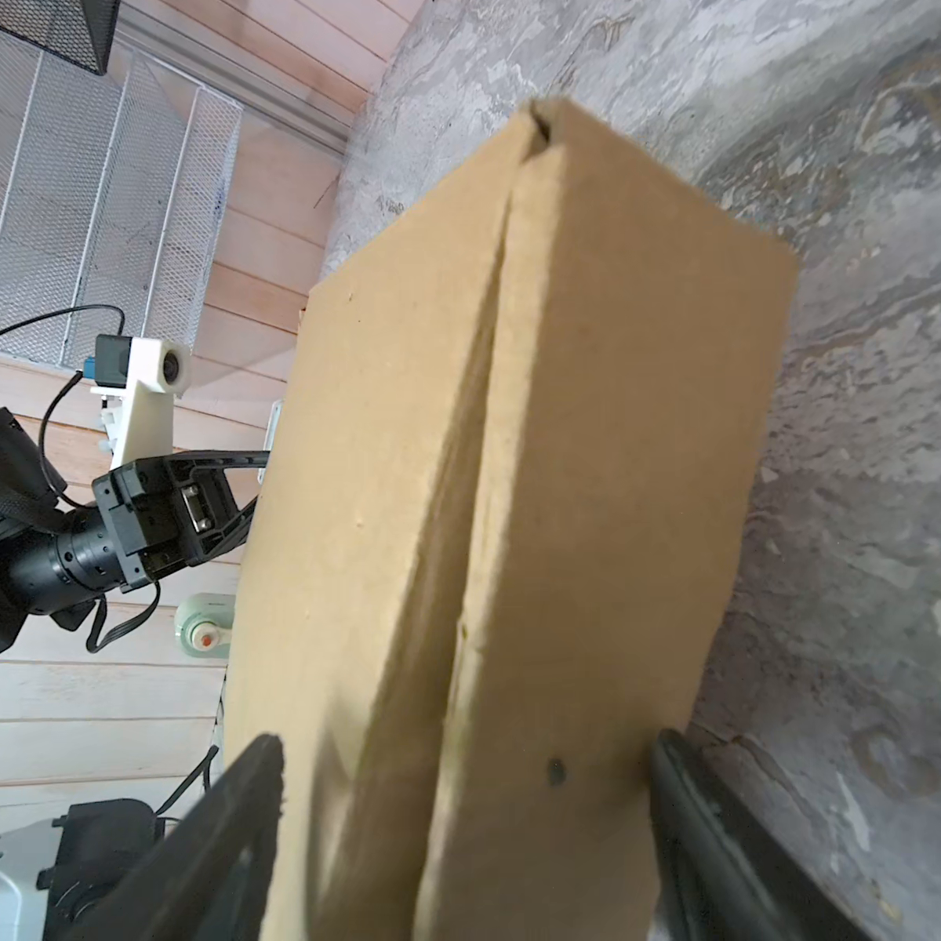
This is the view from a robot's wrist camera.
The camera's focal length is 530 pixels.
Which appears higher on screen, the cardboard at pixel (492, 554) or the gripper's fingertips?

the cardboard at pixel (492, 554)

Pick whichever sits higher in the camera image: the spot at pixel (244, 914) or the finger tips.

the finger tips

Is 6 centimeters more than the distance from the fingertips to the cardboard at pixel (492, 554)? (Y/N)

Y

